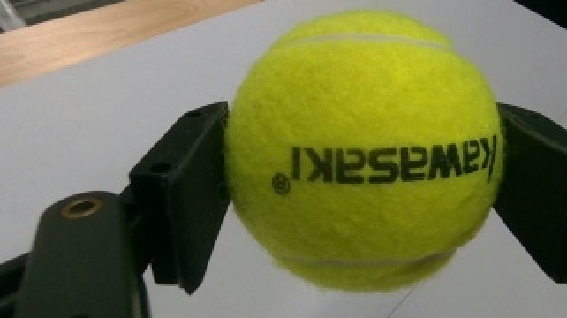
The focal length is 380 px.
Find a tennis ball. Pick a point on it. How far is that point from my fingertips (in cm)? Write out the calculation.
Where the fingertips would meet: at (350, 146), depth ≈ 10.8 cm
Tennis ball: at (362, 140), depth ≈ 6.2 cm
Forward = object depth - fingertip depth = 6.2 - 10.8 = -4.6 cm
Right of the fingertips ≈ 0.0 cm
Down from the fingertips ≈ 0.1 cm
Distance = √(forward² + right² + down²) = √((-4.6)² + 0.0² + 0.1²) = 4.6 cm
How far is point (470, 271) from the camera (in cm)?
24.6
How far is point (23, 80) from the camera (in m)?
0.29
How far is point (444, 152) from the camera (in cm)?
6.5
